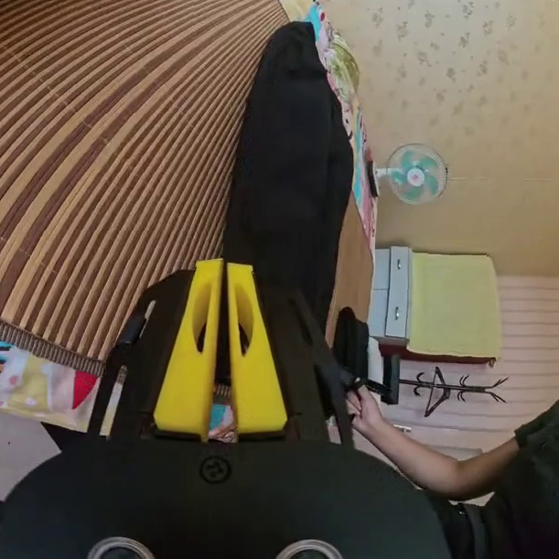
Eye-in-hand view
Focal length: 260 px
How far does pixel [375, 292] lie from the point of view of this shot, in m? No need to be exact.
2.48
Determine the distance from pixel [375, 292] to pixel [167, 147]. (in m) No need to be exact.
2.49
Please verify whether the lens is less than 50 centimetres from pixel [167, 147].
yes
